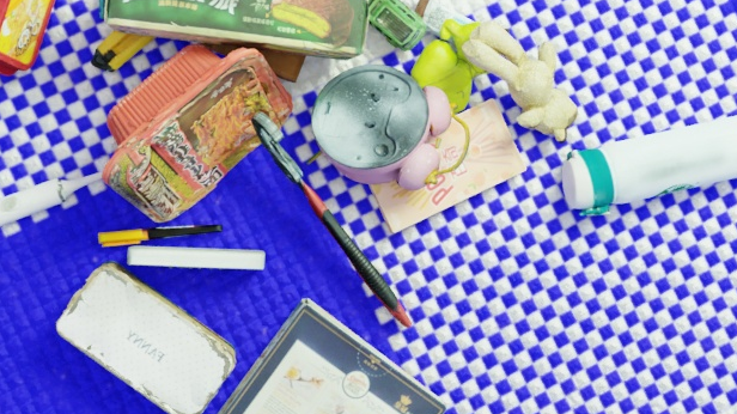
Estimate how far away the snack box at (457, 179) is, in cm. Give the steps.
Edges: (375, 198), (513, 133)
Actual size ≈ 15.9 cm
Size in pixels = √((513 − 375)² + (198 − 133)²) = 153 px
Focal length ≈ 1100 px
Depth = focal length × actual size ÷ size in pixels = 1100 × 15.9 ÷ 153 = 114.3 cm
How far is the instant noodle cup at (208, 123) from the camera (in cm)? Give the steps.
Edges: (117, 193), (262, 55)
Actual size ≈ 19.4 cm
Size in pixels = √((262 − 117)² + (193 − 55)²) = 200 px
Depth = focal length × actual size ÷ size in pixels = 1100 × 19.4 ÷ 200 = 106.7 cm
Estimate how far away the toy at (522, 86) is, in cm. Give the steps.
Edges: (476, 25), (566, 138)
Actual size ≈ 14.7 cm
Size in pixels = √((566 − 476)² + (138 − 25)²) = 144 px
Depth = focal length × actual size ÷ size in pixels = 1100 × 14.7 ÷ 144 = 112.3 cm
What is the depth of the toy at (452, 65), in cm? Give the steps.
Edges: (473, 21), (424, 87)
Actual size ≈ 8.6 cm
Size in pixels = √((473 − 424)² + (87 − 21)²) = 82 px
Depth = focal length × actual size ÷ size in pixels = 1100 × 8.6 ÷ 82 = 115.4 cm
